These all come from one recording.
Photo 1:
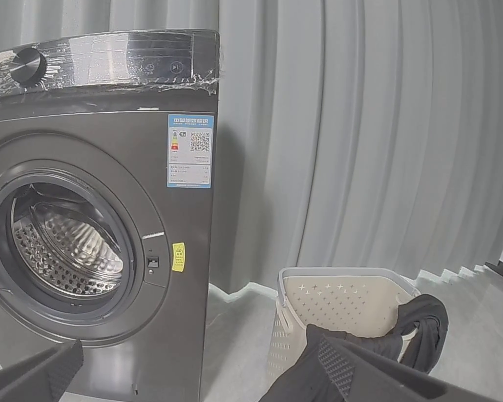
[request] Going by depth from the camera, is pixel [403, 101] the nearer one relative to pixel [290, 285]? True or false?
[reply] false
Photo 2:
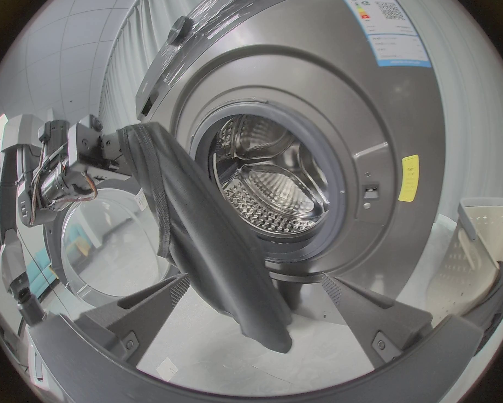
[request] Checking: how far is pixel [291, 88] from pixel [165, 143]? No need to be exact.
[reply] 6 in
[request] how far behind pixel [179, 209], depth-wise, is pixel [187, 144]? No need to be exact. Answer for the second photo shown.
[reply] 6 in
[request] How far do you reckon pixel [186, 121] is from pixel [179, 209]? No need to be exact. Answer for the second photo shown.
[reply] 8 in
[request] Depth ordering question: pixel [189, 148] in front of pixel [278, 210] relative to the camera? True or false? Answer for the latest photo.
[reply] true
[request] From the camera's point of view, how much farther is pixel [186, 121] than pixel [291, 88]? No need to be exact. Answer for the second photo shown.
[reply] 4 in
